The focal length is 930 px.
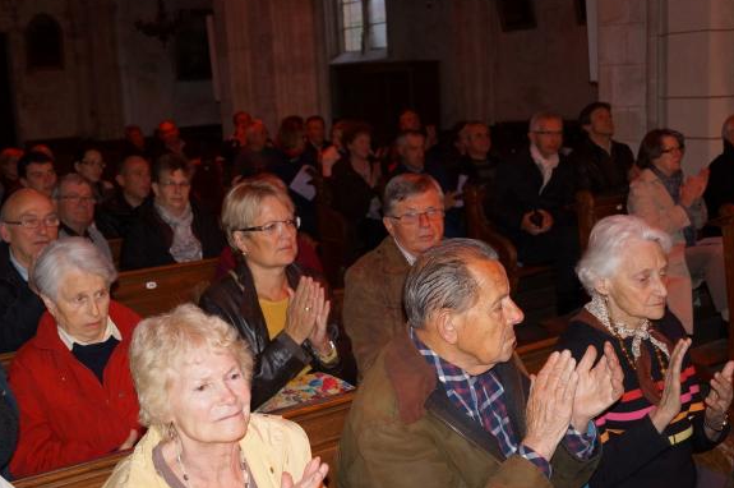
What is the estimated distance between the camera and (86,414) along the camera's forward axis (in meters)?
2.96

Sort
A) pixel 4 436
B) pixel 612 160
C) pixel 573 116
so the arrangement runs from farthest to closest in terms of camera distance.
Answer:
pixel 573 116
pixel 612 160
pixel 4 436

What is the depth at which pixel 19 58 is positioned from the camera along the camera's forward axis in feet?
58.9

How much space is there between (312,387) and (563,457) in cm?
120

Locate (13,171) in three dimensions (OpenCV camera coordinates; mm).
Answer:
(-3269, -666, 8556)

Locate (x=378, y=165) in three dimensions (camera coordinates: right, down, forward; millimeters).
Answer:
(105, -716, 8467)

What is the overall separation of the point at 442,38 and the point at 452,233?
9.86 meters

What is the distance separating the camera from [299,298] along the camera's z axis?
10.5 ft

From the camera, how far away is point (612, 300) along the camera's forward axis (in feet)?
9.66

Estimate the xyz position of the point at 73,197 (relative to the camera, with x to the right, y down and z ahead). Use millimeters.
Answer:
(-1681, -266, 5296)

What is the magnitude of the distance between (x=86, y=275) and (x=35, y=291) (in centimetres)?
49

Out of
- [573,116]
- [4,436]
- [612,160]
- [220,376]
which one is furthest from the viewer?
[573,116]

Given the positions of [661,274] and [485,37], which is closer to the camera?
[661,274]

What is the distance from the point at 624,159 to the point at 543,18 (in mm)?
7365

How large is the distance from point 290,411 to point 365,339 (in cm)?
96

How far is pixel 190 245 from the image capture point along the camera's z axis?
18.2 feet

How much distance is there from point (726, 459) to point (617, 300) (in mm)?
801

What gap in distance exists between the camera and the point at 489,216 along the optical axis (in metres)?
6.76

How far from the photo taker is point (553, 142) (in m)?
6.72

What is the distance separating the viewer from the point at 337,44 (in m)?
18.6

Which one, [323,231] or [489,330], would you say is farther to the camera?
[323,231]

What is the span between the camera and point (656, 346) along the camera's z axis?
2977mm
